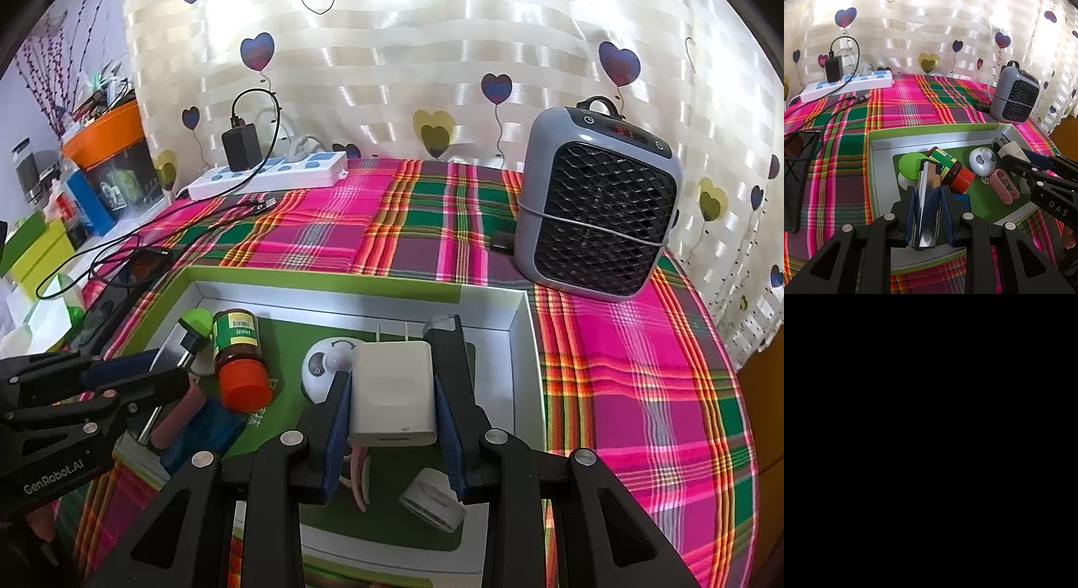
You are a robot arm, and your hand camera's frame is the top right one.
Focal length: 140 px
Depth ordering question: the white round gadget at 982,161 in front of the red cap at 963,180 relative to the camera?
Nope
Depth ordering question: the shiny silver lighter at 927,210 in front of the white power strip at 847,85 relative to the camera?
Yep
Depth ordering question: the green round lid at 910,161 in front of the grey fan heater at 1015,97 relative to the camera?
Yep
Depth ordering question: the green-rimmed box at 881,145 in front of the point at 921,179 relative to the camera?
Nope
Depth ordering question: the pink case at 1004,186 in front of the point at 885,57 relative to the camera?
Yep
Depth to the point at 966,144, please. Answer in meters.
0.211 m
